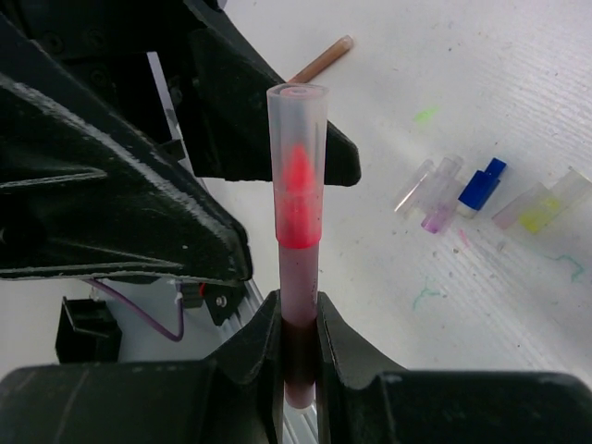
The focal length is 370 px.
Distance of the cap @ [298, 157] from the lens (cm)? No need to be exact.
Approx. 8 centimeters.

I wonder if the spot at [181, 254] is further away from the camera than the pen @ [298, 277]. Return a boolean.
False

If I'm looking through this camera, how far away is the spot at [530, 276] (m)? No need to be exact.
Approx. 0.21 meters.

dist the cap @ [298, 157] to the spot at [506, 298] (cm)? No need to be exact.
Approx. 20 centimeters.

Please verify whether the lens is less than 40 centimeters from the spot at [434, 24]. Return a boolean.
True

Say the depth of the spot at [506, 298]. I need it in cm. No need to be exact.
Approx. 22 centimeters.

